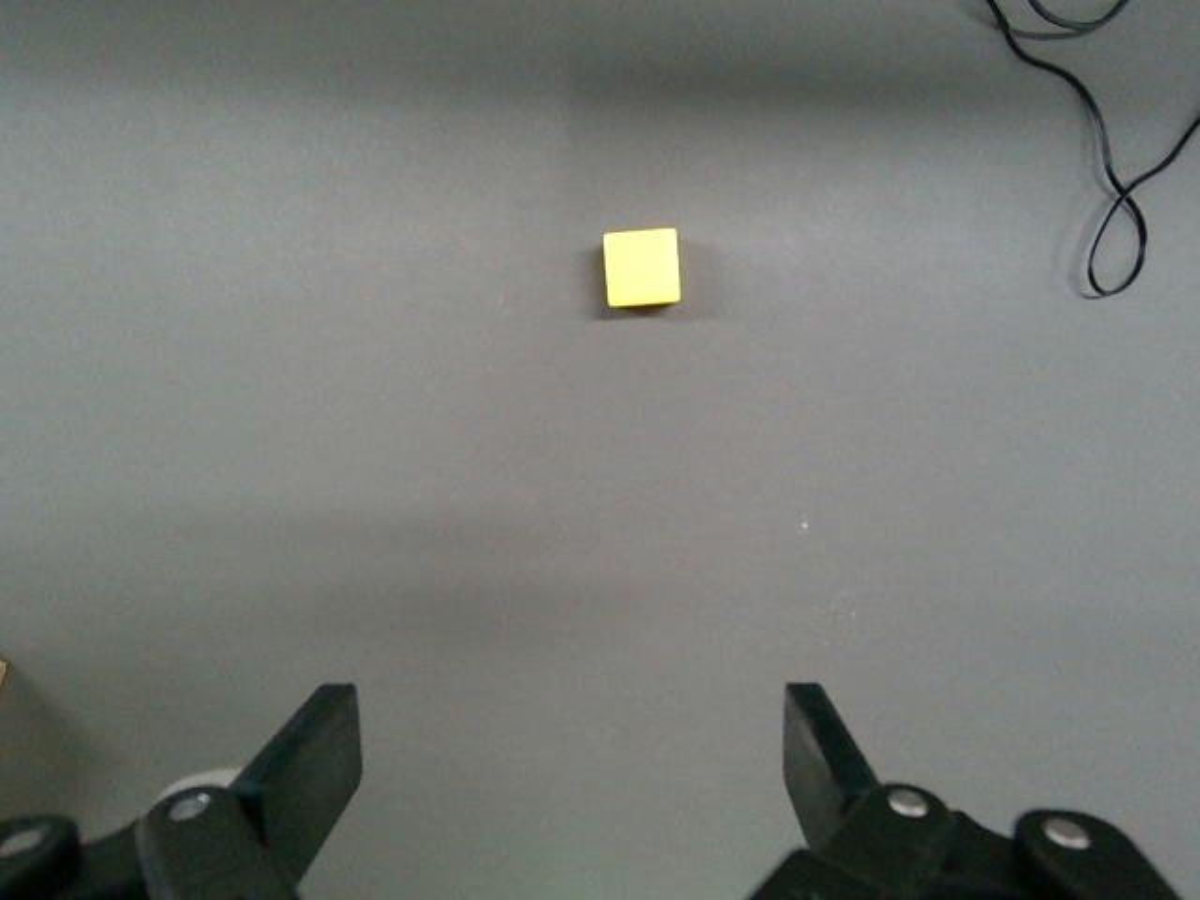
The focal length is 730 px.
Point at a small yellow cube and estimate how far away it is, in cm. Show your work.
Position in the image: (640, 257)
Edges: (639, 232), (644, 305)
Size in the image = sqrt((644 - 639)^2 + (305 - 232)^2) = 73 px
True size ≈ 5.0 cm
Depth = focal length * true size / size in the image = 730 * 5.0 / 73 = 50.0 cm
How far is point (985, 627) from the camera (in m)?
0.585
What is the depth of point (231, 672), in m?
0.622
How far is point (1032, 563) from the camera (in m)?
0.574
